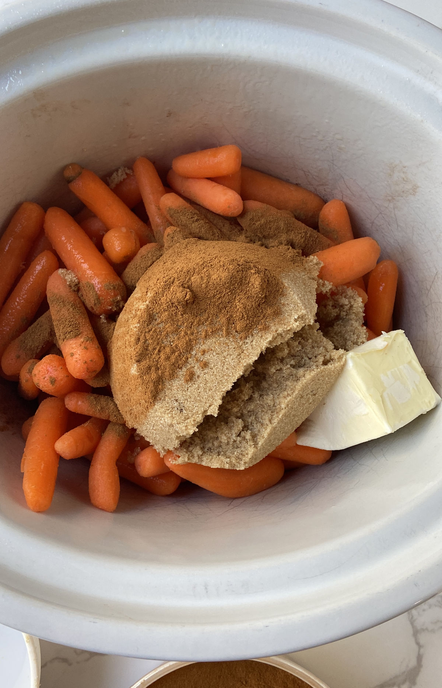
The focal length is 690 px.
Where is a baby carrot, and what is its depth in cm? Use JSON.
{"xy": [230, 476], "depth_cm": 31.2}
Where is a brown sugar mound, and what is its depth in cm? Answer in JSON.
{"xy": [203, 329], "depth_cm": 28.6}
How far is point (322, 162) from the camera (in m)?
0.336
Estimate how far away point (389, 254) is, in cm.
34.4
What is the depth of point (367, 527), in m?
0.259
